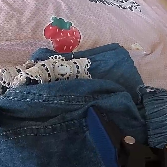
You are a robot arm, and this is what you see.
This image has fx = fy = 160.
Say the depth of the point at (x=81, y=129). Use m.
0.110 m
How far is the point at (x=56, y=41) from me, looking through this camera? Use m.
0.197 m
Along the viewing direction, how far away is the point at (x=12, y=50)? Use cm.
16.0 cm
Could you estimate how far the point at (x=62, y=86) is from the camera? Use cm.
11.1 cm
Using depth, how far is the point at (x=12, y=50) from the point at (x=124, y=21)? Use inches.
9.9 in
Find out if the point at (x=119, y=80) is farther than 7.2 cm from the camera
Yes
